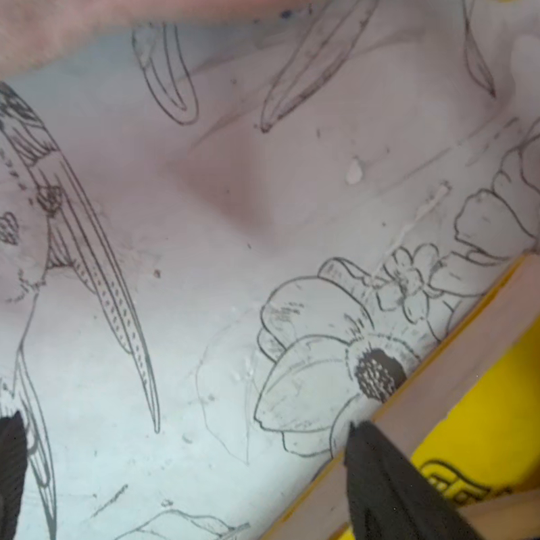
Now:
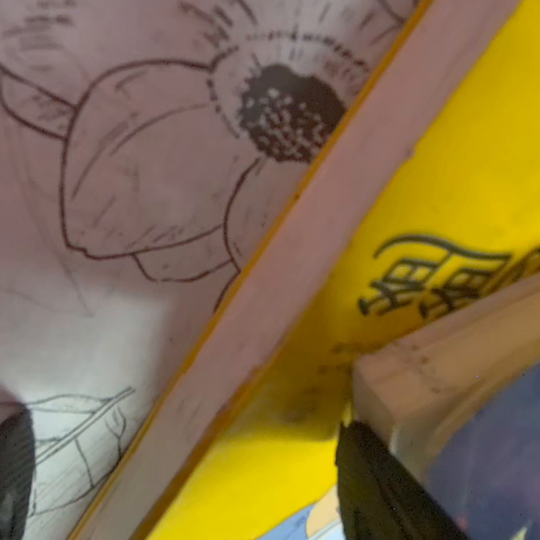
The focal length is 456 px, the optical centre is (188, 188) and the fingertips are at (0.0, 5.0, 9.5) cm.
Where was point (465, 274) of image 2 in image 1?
[464, 494]
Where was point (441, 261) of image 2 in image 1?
[453, 481]
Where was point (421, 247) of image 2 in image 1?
[443, 469]
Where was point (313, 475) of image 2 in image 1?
out of view
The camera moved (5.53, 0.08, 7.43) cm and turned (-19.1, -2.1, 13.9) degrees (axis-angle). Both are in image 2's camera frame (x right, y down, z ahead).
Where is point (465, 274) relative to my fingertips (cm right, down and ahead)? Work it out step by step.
Same point in image 1: (464, 494)
Lens distortion: small
Without the rotation = (464, 494) rotated by (19.1, 2.1, -13.9) degrees = (493, 248)
Shift in x = 493 - 465 = 28 px
Pixels from centre = 493 - 188 = 305 px
Depth = (focal length × move right - pixels from centre × move ahead) / shift = (456 × 5.53 - 305 × 7.43) / 28 = (2521.68 - 2266.15) / 28 = 255.53 / 28 = 9.1 cm
Right of the camera = (x - centre x) × depth / focal length = (465 - 188) × 9.1 / 456 = 5.5 cm
Down from the camera = (y - centre y) × depth / focal length = (274 - 188) × 9.1 / 456 = 1.7 cm
Offset = (right, down, depth) - fingertips = (5.5, 1.7, 9.1) - (0.0, 5.0, 9.5) = (5.5, -3.3, -0.4) cm
Between the fingers? no
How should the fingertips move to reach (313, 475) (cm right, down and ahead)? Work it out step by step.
Same point in image 1: out of view, so can't triangulate
Estimated depth ≈ 11.2 cm
Right of the camera ≈ 3.1 cm
Down from the camera ≈ 6.6 cm
Offset = (right, down, depth) - fingertips = (3.1, 6.6, 11.2) - (0.0, 5.0, 9.5) = (3.1, 1.6, 1.7) cm
Between the fingers? no
